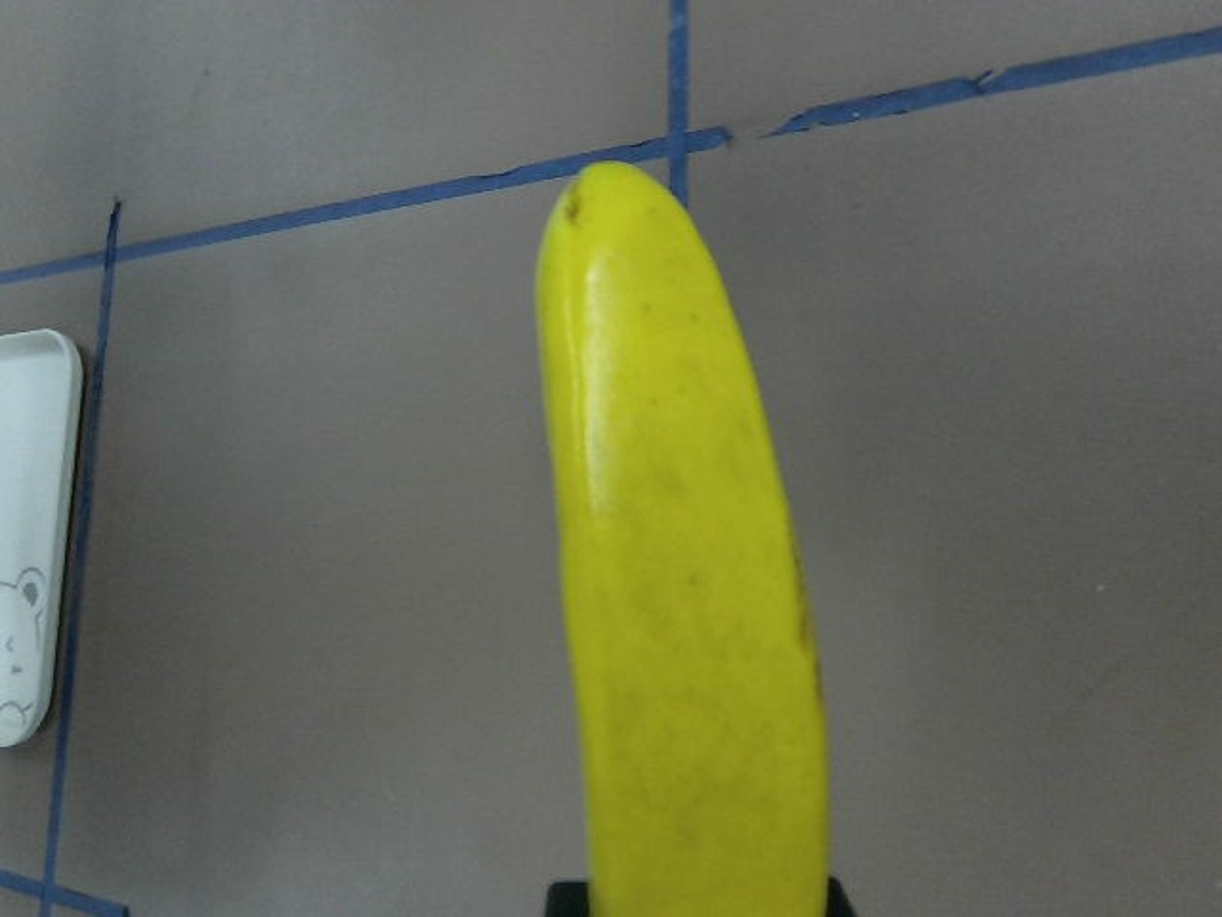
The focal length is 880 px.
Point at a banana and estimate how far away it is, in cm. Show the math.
Position in the image: (684, 597)
Edge pixels: (562, 553), (790, 532)
Size in pixels = sqrt((790 - 562)^2 + (553 - 532)^2) = 229 px
True size: about 3.3 cm
Distance = focal length * true size / size in pixels = 880 * 3.3 / 229 = 12.7 cm
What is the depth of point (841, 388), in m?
0.362
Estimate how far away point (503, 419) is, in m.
0.431
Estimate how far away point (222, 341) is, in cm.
52.4
